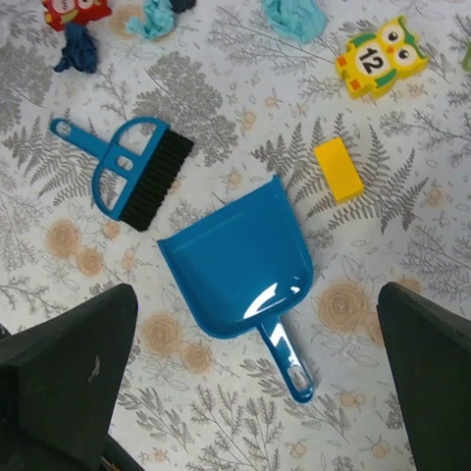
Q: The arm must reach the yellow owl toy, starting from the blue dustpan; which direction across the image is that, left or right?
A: Right
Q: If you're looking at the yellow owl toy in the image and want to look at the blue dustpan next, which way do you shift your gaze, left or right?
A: Left
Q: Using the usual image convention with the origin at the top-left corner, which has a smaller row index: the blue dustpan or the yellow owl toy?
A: The yellow owl toy
